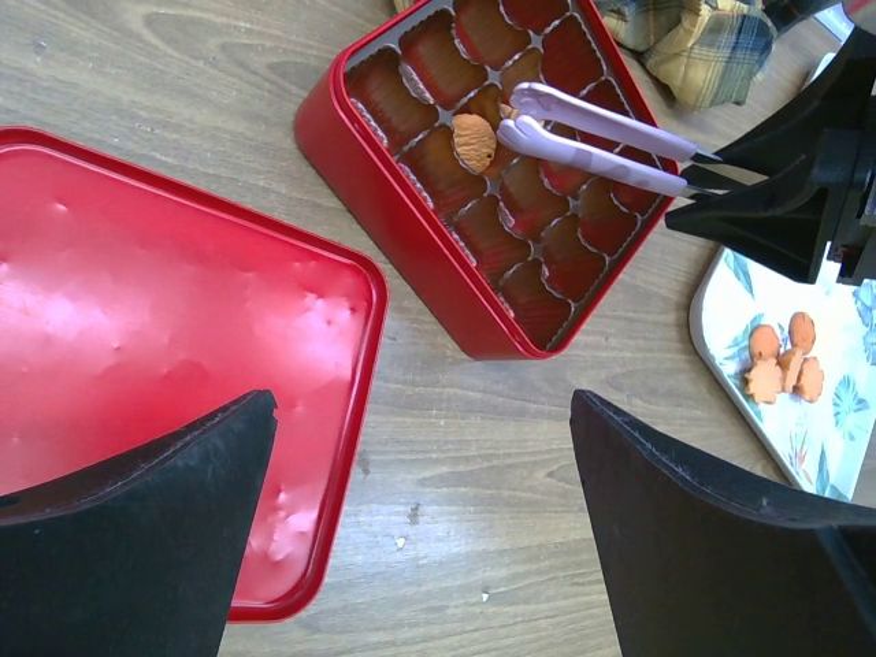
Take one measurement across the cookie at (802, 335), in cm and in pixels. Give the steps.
Real size ≈ 3.7 cm
Endpoints: (802, 312), (802, 349)
Size in pixels = 349 - 312 = 37 px
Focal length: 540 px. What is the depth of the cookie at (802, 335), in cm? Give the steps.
Distance from the camera = focal length · real size / size in pixels = 540 · 3.7 / 37 = 54.0 cm
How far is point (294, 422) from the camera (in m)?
0.27
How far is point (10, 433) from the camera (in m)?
0.21
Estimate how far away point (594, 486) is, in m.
0.13
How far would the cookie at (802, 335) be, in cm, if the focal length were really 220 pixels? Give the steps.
Distance from the camera = focal length · real size / size in pixels = 220 · 3.7 / 37 = 22.0 cm
